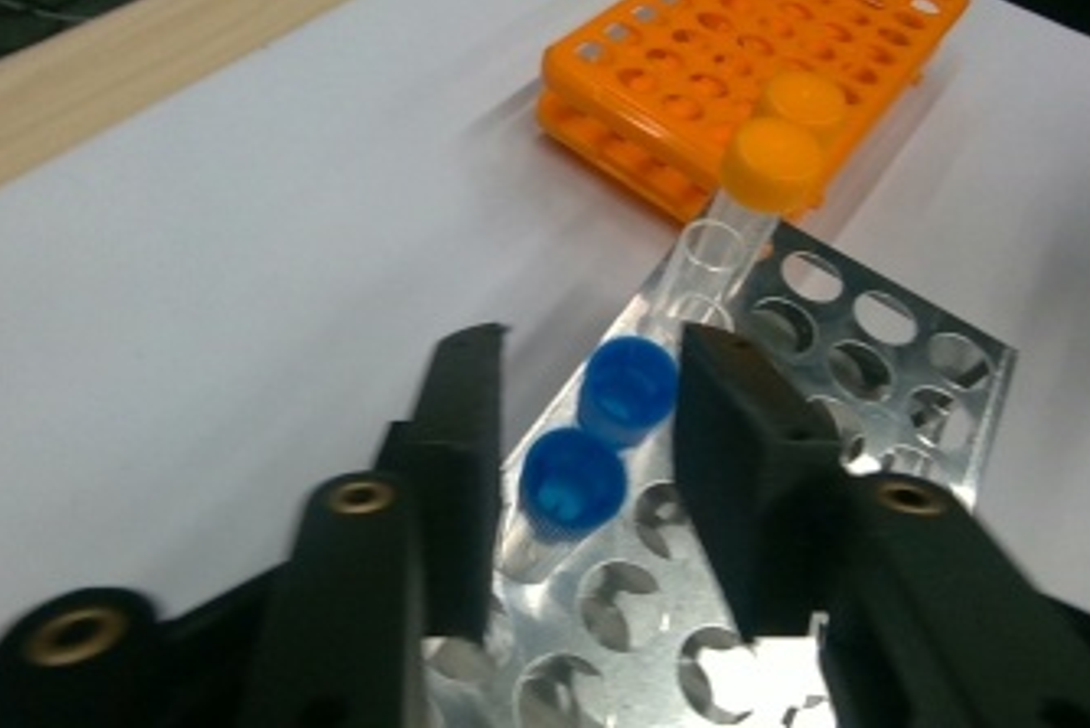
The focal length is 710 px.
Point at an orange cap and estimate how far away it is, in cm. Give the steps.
Position in the image: (771, 161)
Edges: (729, 144), (811, 185)
Apparent size = sqrt((811 - 729)^2 + (185 - 144)^2) = 92 px
Physical size ≈ 2.0 cm
Depth = focal length * physical size / apparent size = 710 * 2.0 / 92 = 15.4 cm
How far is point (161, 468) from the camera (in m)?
0.225
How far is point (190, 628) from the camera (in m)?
0.063
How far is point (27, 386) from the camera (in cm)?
23.3
